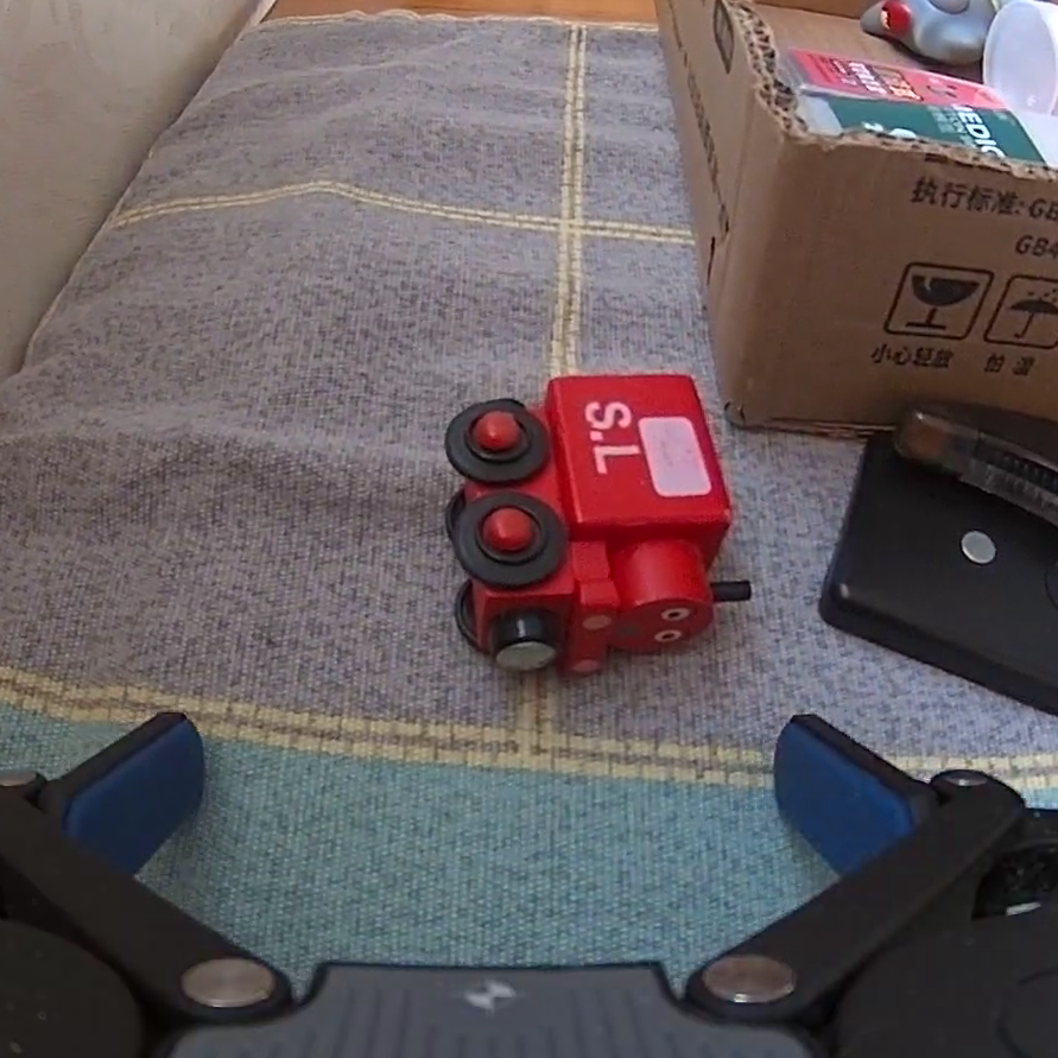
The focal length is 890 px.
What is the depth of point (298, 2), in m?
0.353
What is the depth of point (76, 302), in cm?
22.2
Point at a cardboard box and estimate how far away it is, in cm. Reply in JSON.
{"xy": [870, 270], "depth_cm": 15.3}
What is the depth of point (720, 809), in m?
0.146
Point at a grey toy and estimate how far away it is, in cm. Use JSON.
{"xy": [937, 12], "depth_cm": 26.9}
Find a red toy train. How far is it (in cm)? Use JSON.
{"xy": [588, 521], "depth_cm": 14.8}
